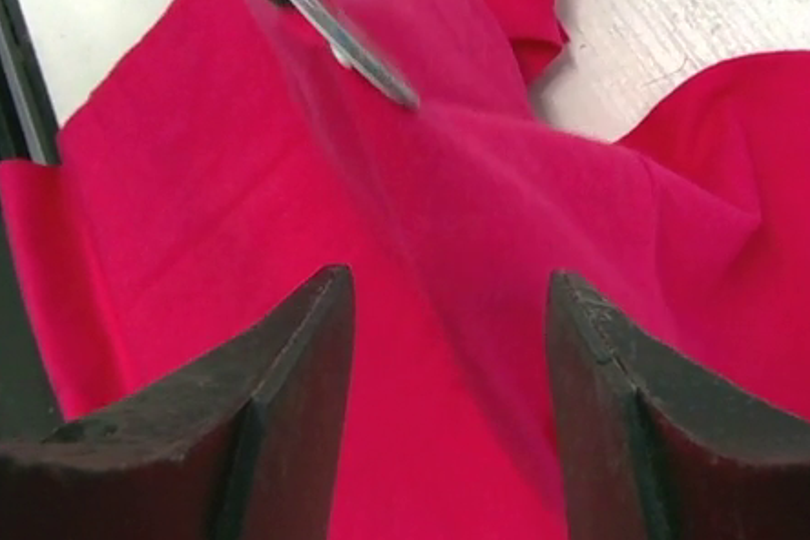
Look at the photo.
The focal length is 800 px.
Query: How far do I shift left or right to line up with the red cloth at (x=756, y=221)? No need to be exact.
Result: 108 millimetres to the right
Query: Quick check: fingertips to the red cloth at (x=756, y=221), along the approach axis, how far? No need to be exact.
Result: about 91 millimetres
